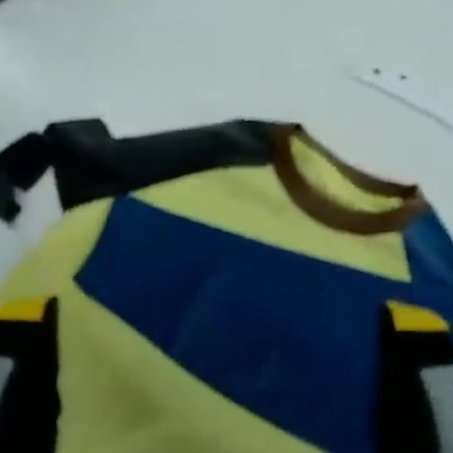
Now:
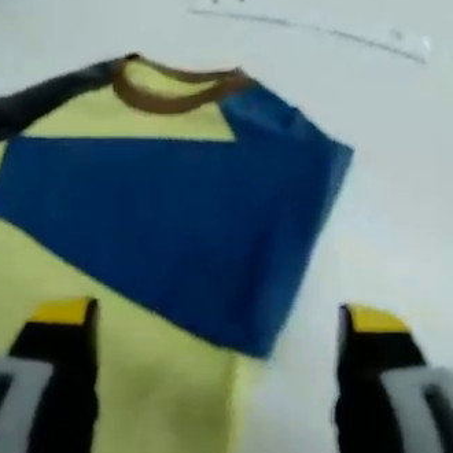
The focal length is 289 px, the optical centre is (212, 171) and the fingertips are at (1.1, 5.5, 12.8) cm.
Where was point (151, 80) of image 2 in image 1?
[328, 177]
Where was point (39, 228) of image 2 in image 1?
[167, 337]
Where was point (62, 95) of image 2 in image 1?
[199, 159]
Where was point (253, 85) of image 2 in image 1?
[429, 212]
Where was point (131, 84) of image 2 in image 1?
[304, 177]
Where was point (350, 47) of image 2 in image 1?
out of view
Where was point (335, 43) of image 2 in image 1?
out of view
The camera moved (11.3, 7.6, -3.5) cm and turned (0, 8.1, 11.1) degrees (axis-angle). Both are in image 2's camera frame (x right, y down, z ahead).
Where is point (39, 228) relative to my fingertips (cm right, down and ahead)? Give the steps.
In image 1: (167, 337)
Lens distortion: too large to triangulate
Depth by eye ≈ 20.1 cm
Right of the camera ≈ -14.1 cm
Down from the camera ≈ 4.6 cm
From the fingertips = (right, down, depth) − fingertips = (-14.1, 4.6, 20.1) − (1.1, 5.5, 12.8) = (-15.2, -0.9, 7.3) cm
Between the fingers? no
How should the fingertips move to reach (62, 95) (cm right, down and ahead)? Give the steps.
In image 1: (199, 159)
Lens distortion: too large to triangulate
Depth by eye ≈ 27.0 cm
Right of the camera ≈ -16.0 cm
Down from the camera ≈ -8.2 cm
From the fingertips = (right, down, depth) − fingertips = (-16.0, -8.2, 27.0) − (1.1, 5.5, 12.8) = (-17.1, -13.7, 14.2) cm
Between the fingers? no
